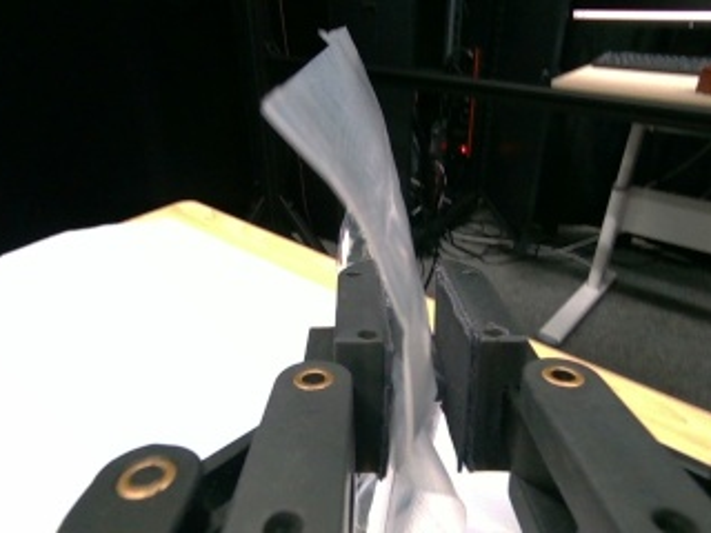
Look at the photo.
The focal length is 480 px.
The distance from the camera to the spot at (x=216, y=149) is 1.55 m.
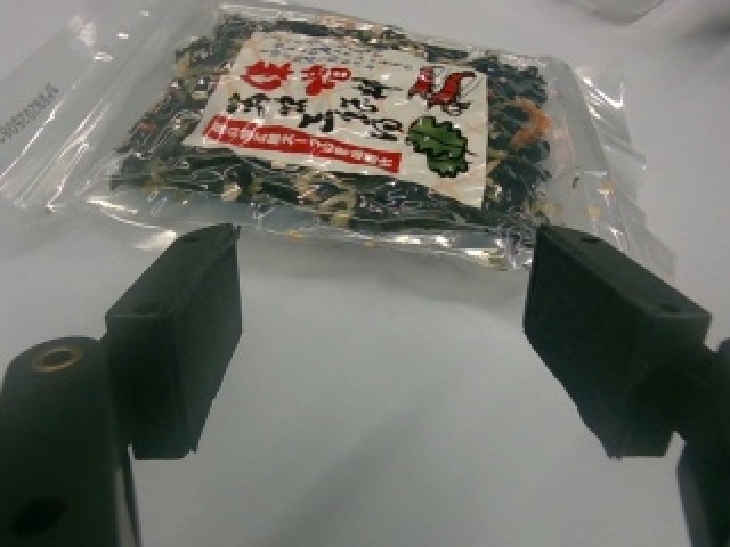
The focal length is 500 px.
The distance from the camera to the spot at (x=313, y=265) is 0.18 m.
